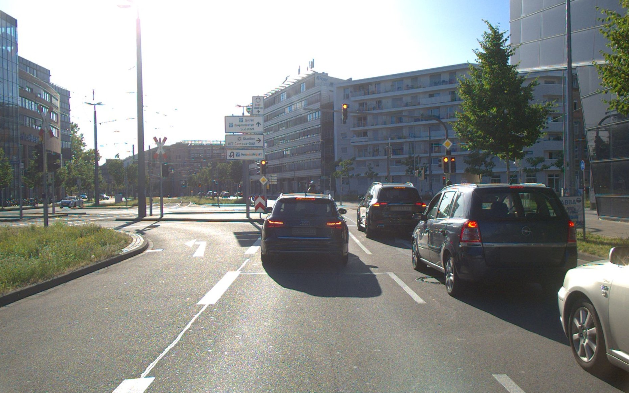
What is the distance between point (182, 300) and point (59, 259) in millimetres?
4550

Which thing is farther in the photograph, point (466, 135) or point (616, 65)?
point (466, 135)

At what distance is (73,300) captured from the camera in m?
7.98

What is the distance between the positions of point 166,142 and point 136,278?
22.7m

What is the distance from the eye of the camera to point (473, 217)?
7.60 m

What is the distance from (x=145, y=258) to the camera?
43.2ft

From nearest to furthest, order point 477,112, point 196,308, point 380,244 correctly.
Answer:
point 196,308 < point 380,244 < point 477,112

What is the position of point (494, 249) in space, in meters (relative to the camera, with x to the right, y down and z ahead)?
(2.46, 0.69, 7.43)

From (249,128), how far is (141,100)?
9.06 m

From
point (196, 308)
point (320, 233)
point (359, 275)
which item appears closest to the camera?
point (196, 308)

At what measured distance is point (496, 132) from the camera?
19483mm

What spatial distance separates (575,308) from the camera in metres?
4.96

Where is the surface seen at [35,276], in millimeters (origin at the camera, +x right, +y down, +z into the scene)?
(-4807, 1314, 9433)

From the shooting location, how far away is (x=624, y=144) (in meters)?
20.5

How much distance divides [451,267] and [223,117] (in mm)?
21119

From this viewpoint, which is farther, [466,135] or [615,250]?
[466,135]

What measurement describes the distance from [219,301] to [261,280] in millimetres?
1948

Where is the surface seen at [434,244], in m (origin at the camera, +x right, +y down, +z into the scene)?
(2.06, 0.78, 9.33)

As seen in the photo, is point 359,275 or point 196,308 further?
point 359,275

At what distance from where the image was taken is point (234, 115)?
91.4 ft

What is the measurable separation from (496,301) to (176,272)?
596cm

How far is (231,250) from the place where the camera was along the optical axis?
14.1 meters

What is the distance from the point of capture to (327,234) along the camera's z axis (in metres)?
10.6
